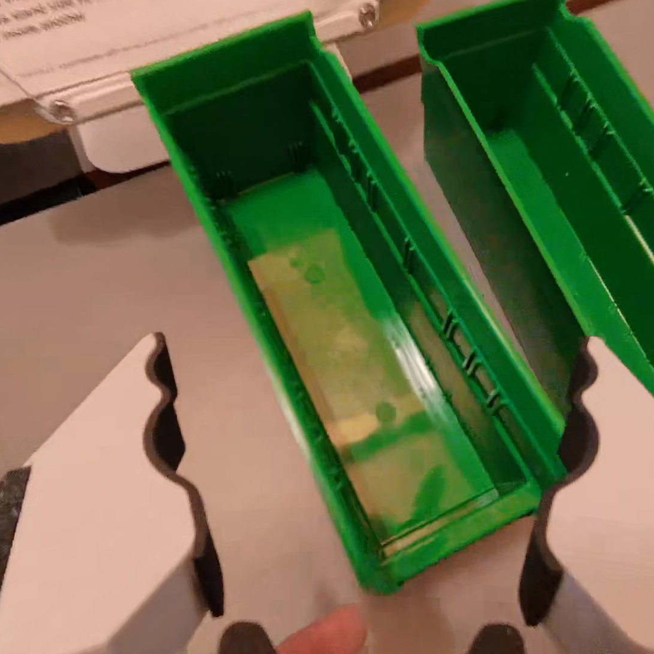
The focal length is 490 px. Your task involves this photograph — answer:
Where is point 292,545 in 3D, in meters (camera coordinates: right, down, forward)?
(-0.021, 0.141, 0.301)

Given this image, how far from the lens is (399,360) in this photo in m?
0.318

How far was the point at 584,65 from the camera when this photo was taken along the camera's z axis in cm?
32.0

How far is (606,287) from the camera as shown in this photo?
34.6cm

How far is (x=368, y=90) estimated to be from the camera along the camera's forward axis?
43.9 cm

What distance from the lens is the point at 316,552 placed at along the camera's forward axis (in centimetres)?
29.8

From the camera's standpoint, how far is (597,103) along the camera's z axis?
1.035ft

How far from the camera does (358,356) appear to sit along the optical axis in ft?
1.055

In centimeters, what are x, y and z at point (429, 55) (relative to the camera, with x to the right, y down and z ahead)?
(7.0, -17.6, 33.6)

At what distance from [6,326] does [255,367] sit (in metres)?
0.184

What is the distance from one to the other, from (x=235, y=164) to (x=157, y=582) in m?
0.323

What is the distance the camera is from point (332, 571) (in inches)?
11.50

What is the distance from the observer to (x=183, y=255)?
0.390m

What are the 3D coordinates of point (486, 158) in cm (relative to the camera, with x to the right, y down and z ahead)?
(9.2, -9.4, 28.1)
